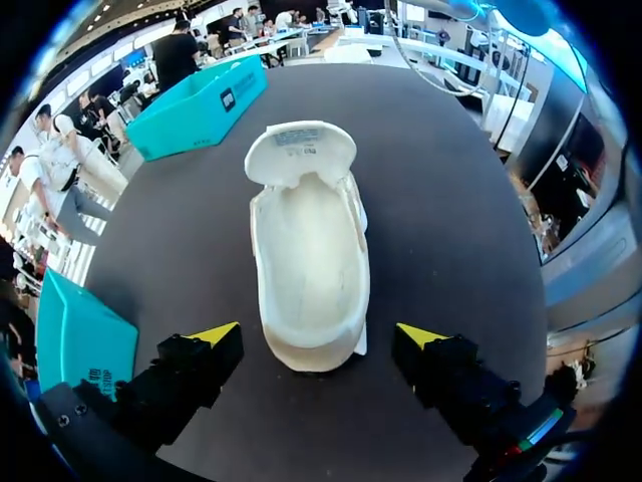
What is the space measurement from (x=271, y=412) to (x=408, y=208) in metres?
0.314

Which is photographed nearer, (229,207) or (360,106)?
(229,207)

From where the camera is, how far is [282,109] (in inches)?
17.69

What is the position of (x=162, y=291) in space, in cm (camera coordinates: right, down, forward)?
(-23.9, 6.9, 25.3)

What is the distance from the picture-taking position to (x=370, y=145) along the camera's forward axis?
0.350 m

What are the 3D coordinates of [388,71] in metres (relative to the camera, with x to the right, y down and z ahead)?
(0.270, -0.671, 0.579)

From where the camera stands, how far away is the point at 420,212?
27.4 cm

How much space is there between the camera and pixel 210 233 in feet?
0.956

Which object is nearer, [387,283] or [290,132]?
[290,132]

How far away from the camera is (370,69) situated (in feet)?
1.940

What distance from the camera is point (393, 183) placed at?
0.990ft

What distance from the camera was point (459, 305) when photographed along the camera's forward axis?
0.687 ft

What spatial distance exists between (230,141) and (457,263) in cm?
49.2

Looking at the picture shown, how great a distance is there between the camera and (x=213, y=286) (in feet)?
0.826

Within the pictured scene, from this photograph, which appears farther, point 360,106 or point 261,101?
point 261,101

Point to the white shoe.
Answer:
(309,261)

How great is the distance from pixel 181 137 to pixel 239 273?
15.32 inches

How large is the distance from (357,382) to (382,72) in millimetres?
899
